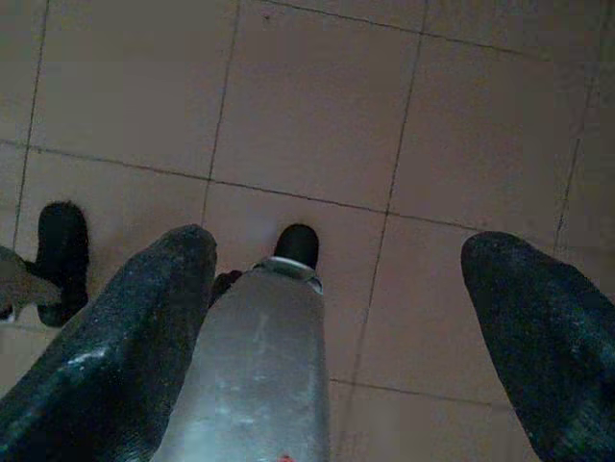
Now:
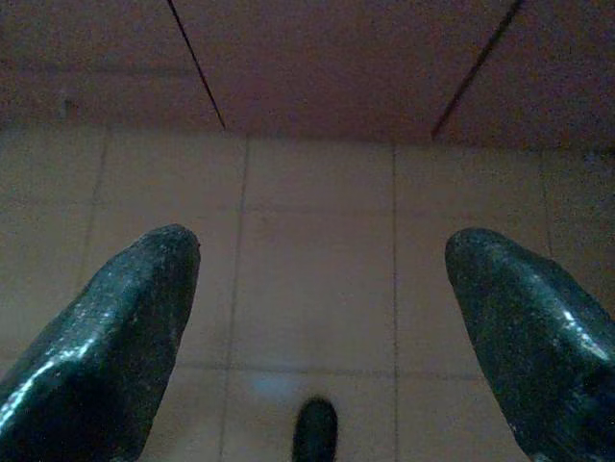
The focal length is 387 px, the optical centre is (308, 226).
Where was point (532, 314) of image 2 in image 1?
on the gripper
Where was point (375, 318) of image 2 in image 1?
[369, 147]
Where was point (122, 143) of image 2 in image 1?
out of view
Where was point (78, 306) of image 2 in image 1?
on the gripper
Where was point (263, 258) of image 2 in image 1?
[250, 63]
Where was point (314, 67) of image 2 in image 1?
out of view
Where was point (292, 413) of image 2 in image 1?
[268, 235]
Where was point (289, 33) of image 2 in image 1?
out of view
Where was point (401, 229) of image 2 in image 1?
[415, 50]
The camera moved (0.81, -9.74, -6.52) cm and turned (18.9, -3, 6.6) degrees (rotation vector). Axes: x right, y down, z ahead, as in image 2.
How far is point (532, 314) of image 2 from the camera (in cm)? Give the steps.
Match in image 1: it moves with the camera, so can't triangulate
Estimated depth ≈ 6.5 cm
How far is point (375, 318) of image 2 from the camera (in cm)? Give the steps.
Match in image 1: (369, 147)
Lens distortion: small
With the camera's turn undone = (369, 147) rotated by (-18.9, 3, -6.6) degrees = (387, 268)
Parallax in y = 268 - 318 = -50 px
Pixels from centre = 268 - 226 = 42 px
Depth = (focal length * move down - pixels from centre * move ahead) / parallax = (387 * (-9.74) - 42 * (-6.52)) / (-50) = (-3769.38 - (-273.84)) / (-50) = -3495.54 / (-50) = 69.9 cm
